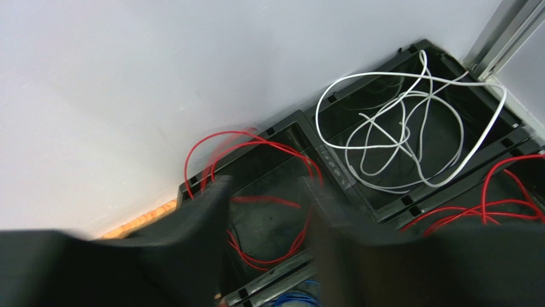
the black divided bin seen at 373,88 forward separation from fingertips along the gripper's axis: 5.6 inches
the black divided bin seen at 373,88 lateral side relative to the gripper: right
